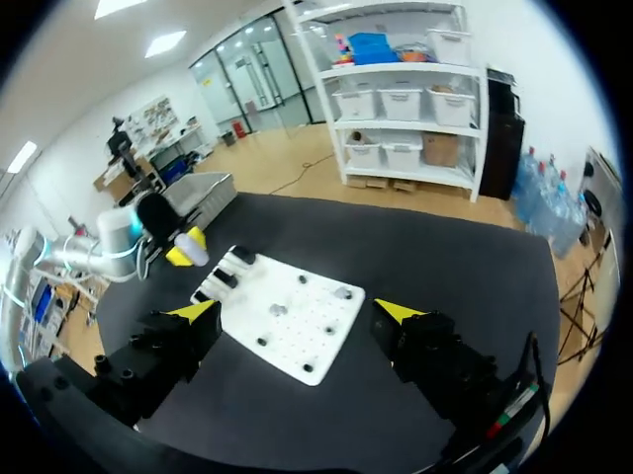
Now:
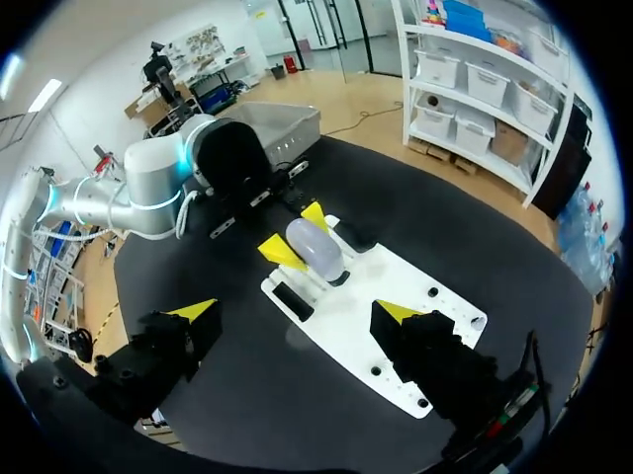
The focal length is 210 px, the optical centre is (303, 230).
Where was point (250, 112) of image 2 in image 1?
[190, 182]
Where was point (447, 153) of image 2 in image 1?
[384, 180]
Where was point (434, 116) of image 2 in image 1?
[362, 149]
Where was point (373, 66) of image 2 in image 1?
[312, 117]
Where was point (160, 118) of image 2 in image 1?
[126, 192]
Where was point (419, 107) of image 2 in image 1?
[348, 145]
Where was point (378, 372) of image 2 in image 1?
[262, 344]
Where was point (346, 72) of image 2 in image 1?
[288, 128]
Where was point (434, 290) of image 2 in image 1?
[302, 278]
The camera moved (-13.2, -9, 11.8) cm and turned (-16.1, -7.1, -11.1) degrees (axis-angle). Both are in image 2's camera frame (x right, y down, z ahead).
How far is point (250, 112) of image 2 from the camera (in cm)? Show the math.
Same point in image 1: (190, 182)
Lens distortion: too large to triangulate
Depth ≈ 59.5 cm
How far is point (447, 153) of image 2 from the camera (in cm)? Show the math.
Same point in image 1: (384, 180)
Lens distortion: too large to triangulate
Depth ≈ 124.2 cm
